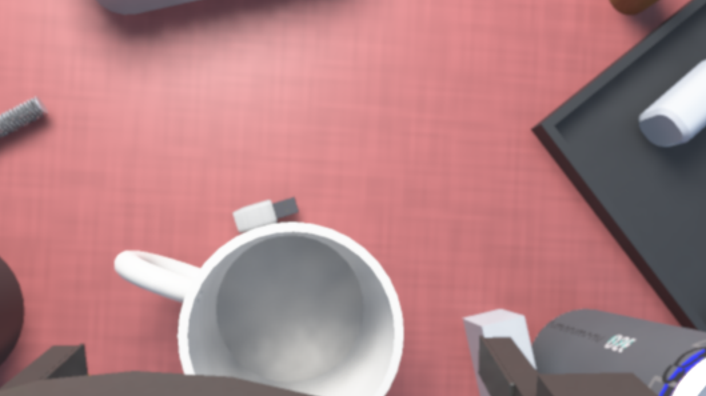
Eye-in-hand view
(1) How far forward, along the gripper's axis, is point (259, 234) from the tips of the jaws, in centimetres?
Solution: For the fingertips to be even with point (259, 234), the arm must advance 8.6 cm.
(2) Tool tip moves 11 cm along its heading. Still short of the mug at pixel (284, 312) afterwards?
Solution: yes
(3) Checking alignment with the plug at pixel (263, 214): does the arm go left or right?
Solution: To grasp the plug at pixel (263, 214), the jaws have to slide left.
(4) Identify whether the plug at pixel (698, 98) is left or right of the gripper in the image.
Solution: Compared with the jaws, the plug at pixel (698, 98) is off to the right.
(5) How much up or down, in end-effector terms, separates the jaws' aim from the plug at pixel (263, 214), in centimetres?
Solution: To bring the jaws onto the plug at pixel (263, 214) vertically in the wrist view, the gripper should travel 0.4 cm up.
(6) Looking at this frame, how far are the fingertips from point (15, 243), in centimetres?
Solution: From the fingertips, the distance to point (15, 243) comes to 22.2 cm.
